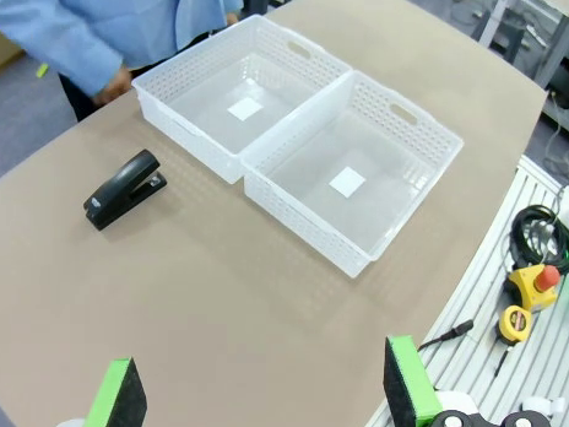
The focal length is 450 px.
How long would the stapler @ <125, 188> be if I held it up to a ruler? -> About 116 mm.
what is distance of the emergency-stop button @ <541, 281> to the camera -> About 643 mm.
